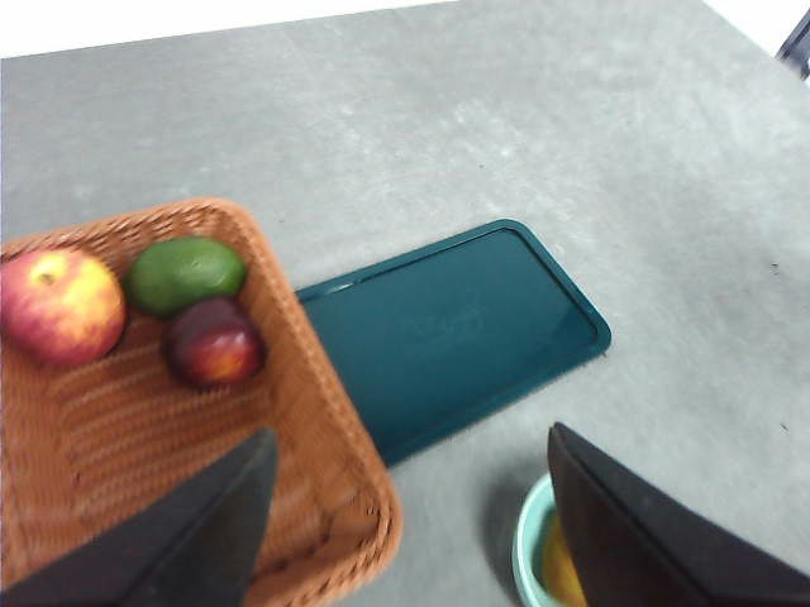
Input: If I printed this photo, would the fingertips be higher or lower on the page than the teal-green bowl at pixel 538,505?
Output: higher
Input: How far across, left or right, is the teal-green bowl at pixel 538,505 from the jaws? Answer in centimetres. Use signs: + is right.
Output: 8.4
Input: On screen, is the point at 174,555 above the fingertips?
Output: no
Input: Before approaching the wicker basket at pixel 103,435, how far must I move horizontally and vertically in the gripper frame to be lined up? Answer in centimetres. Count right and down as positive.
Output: [-20.3, 14.0]
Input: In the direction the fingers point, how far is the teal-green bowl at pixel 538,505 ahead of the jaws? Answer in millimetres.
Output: 217
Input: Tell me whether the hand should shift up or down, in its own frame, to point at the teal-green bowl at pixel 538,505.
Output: down
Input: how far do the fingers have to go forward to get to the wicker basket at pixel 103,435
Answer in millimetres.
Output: 216
